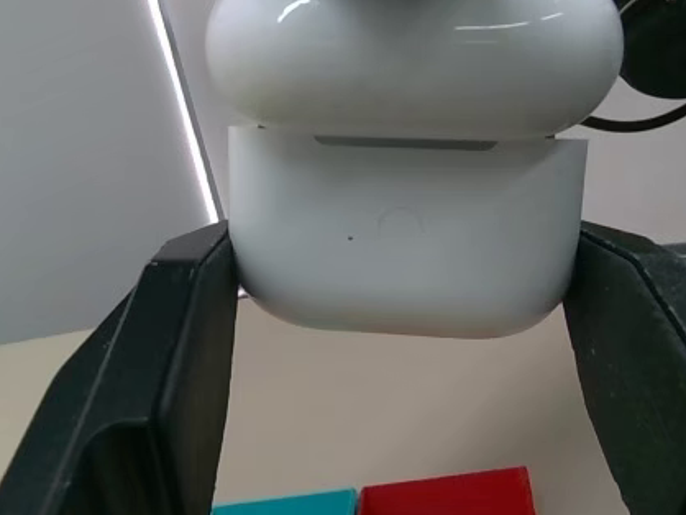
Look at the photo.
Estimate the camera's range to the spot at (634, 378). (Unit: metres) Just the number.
0.075
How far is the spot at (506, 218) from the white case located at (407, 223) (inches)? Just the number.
0.5
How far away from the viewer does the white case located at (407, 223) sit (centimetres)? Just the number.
8.5
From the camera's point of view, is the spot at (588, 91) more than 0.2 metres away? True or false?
false
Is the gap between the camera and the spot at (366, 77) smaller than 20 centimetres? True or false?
true
